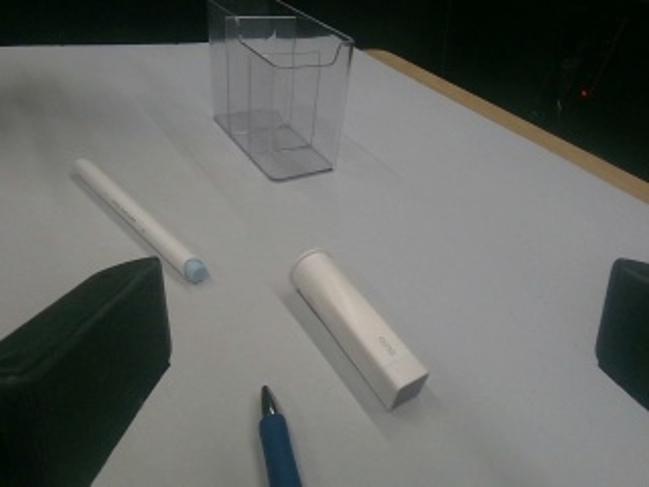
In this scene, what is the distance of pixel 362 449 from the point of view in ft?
0.596

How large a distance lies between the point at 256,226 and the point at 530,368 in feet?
0.595

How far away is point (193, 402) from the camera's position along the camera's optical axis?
0.623ft

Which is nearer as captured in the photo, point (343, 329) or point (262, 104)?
point (343, 329)

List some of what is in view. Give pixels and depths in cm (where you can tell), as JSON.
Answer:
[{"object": "white marker", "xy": [138, 218], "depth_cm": 26.6}, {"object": "short white block", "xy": [359, 329], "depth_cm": 20.5}, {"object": "blue pen", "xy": [278, 447], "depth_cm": 16.9}, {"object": "clear plastic organizer", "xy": [282, 92]}]

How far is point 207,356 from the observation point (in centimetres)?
20.9

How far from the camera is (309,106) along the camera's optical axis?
30.6cm

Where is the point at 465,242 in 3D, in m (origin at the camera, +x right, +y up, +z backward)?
(0.098, 0.001, -0.306)

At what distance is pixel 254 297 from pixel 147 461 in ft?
0.313

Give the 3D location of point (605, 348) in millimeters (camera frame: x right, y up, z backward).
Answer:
(54, -20, -83)

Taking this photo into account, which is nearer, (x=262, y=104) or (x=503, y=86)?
(x=262, y=104)

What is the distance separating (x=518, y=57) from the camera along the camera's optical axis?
5.169 ft

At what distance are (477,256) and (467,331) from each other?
7.2 cm

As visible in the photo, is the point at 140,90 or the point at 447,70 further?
the point at 447,70

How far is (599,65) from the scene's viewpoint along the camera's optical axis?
6.014ft

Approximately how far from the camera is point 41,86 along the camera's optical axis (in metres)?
0.419

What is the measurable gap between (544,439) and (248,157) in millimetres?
281

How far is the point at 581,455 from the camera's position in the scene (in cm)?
19.0
